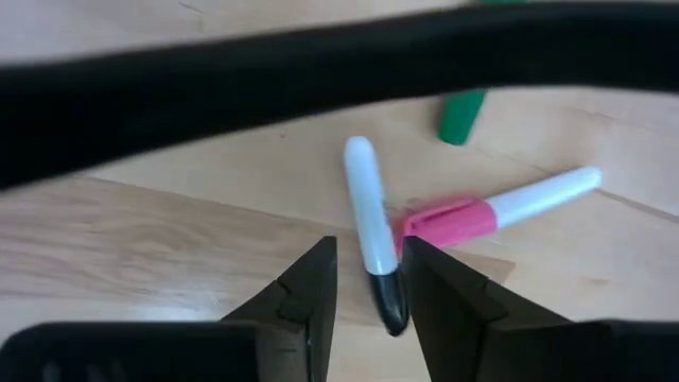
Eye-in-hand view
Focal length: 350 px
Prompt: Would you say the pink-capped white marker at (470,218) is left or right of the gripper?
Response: To bring the tool in line with the pink-capped white marker at (470,218), nudge it right.

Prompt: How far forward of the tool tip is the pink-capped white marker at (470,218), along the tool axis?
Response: Depth-wise, along the approach, the pink-capped white marker at (470,218) lies in front of the fingers by 21 mm.

